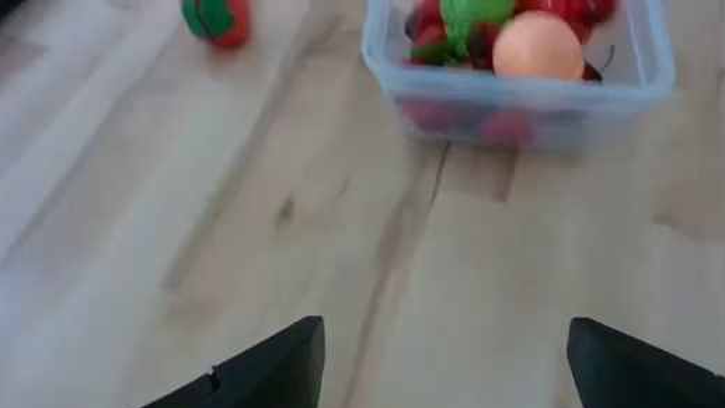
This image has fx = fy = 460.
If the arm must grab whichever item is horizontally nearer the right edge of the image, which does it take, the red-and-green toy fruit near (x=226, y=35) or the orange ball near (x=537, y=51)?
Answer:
the orange ball
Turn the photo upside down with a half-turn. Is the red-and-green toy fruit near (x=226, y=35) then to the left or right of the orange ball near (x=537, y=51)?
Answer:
right
